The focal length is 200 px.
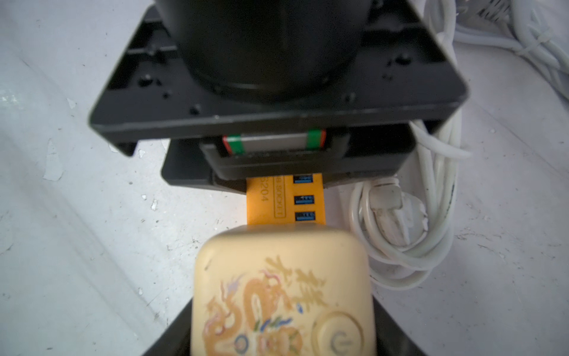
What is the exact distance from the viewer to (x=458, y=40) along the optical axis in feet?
0.588

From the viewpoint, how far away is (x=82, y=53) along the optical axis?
164 mm

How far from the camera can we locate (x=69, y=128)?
156 millimetres

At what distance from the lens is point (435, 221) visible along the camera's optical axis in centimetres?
14.0

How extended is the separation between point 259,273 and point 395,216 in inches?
4.00

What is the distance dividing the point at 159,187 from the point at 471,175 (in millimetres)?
255

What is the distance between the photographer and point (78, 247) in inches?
5.73

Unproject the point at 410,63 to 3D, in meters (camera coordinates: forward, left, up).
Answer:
(0.057, -0.037, 0.030)

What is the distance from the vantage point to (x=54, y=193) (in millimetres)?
149

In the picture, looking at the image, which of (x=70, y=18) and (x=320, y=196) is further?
(x=70, y=18)

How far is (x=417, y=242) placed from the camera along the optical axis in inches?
5.07

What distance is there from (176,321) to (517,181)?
261 mm

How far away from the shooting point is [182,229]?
0.151m

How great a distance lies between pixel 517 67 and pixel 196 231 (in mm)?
315

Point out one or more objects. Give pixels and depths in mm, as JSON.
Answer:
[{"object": "cream plug", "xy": [280, 293], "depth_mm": 57}]

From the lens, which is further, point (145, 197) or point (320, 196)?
point (145, 197)

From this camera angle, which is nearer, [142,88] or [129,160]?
[142,88]

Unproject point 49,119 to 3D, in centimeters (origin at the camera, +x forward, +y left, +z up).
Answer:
(15.6, 18.2, 4.1)
